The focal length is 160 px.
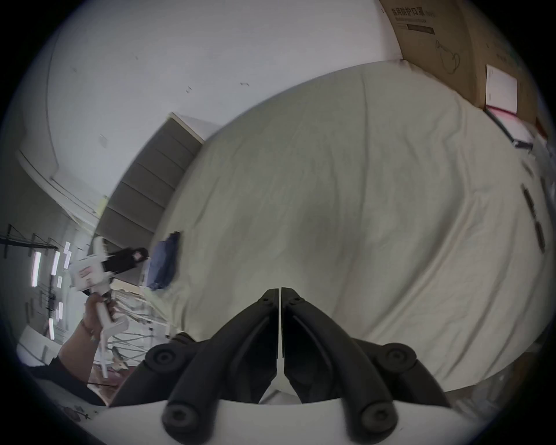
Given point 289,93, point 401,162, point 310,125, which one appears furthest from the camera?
point 289,93

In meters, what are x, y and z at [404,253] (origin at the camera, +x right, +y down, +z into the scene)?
(0.169, 0.042, 0.175)

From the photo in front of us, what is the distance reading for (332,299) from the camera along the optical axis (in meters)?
0.201

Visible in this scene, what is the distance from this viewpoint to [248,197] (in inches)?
14.67

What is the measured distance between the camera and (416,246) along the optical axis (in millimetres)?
169

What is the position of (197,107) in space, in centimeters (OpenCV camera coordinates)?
(-58.8, -84.4, 92.4)

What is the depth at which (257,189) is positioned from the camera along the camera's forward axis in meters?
0.365

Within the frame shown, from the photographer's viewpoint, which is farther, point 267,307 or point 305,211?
point 305,211

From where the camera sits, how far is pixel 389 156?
0.234 m

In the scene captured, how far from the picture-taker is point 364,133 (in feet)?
0.901

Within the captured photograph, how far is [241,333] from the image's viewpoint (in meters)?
0.060

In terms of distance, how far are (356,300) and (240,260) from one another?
0.215 meters

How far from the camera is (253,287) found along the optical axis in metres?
0.266

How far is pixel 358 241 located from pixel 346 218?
0.041 m

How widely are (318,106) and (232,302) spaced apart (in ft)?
1.741

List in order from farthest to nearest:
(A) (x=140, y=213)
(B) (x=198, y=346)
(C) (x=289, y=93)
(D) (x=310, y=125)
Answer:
(A) (x=140, y=213) → (C) (x=289, y=93) → (D) (x=310, y=125) → (B) (x=198, y=346)

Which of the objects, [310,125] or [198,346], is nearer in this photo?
[198,346]

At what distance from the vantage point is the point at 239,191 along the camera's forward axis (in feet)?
1.320

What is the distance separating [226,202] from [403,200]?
0.388 metres

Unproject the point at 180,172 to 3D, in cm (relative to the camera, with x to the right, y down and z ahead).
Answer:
(-66.9, -34.6, 96.7)

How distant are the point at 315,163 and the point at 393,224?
0.183 m

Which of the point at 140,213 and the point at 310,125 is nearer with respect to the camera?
the point at 310,125

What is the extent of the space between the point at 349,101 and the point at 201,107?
1.078 metres
